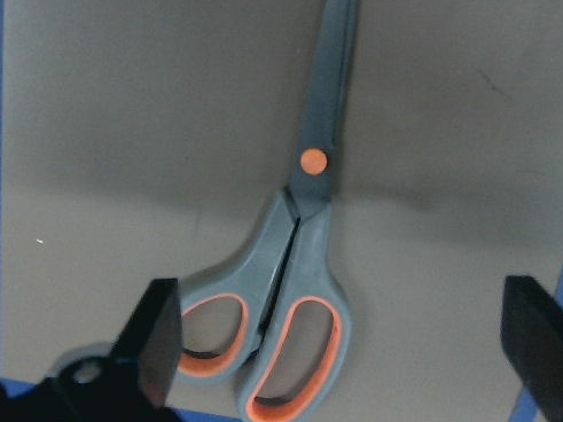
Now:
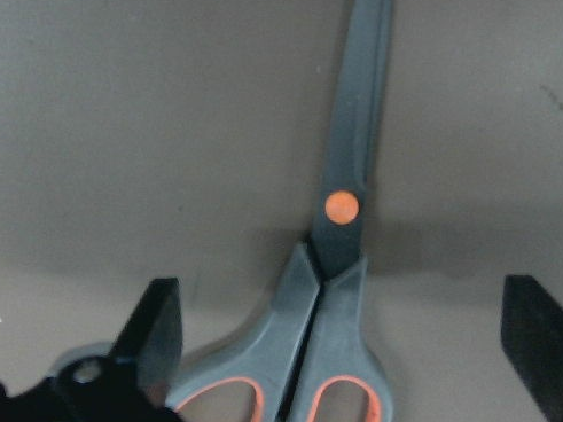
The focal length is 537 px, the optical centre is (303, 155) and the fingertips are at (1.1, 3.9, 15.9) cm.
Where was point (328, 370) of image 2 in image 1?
[300, 291]
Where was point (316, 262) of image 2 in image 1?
[291, 205]
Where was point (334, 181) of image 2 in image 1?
[308, 141]
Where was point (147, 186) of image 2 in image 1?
[161, 138]
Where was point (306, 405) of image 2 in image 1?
[282, 319]
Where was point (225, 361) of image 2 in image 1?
[218, 280]
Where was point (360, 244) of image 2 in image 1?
[328, 191]
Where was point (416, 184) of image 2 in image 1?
[375, 145]
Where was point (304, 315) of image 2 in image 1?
[282, 246]
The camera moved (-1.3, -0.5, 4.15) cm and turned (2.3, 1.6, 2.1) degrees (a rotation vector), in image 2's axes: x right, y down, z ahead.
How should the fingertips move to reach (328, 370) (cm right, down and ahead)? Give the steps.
In image 1: (300, 291)
Lens distortion: small
Corrected for the turn = (300, 291) rotated by (-2.3, -1.6, -2.1) degrees = (290, 315)
Shift in y = 315 - 370 = -55 px
Pixels from centre = 315 - 155 = 160 px
Depth = (focal length * move down - pixels from centre * move ahead) / shift = (537 * (-0.5) - 160 * 4.15) / (-55) = (-268.5 - 664) / (-55) = -932.5 / (-55) = 17.0 cm
Right of the camera = (x - centre x) * depth / focal length = (328 - 303) * 17.0 / 537 = 0.8 cm
Down from the camera = (y - centre y) * depth / focal length = (370 - 155) * 17.0 / 537 = 6.8 cm
From the fingertips = (right, down, depth) - fingertips = (0.8, 6.8, 17.0) - (1.1, 3.9, 15.9) = (-0.3, 2.9, 1.1) cm
Between the fingers? no
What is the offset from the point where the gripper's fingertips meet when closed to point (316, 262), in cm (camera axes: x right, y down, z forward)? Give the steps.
In image 1: (291, 205)
Lens distortion: small
Corrected for the turn = (291, 205) rotated by (-2.3, -1.6, -2.1) degrees = (278, 228)
Shift in x = 278 - 316 = -38 px
Pixels from centre = 278 - 303 = -25 px
Depth = (focal length * move right - pixels from centre * move ahead) / shift = (537 * (-1.3) - (-25) * 4.15) / (-38) = (-698.1 - (-103.75)) / (-38) = -594.35 / (-38) = 15.6 cm
Right of the camera = (x - centre x) * depth / focal length = (316 - 303) * 15.6 / 537 = 0.4 cm
Down from the camera = (y - centre y) * depth / focal length = (262 - 155) * 15.6 / 537 = 3.1 cm
From the fingertips = (right, down, depth) - fingertips = (0.4, 3.1, 15.6) - (1.1, 3.9, 15.9) = (-0.7, -0.8, -0.3) cm
Between the fingers? yes
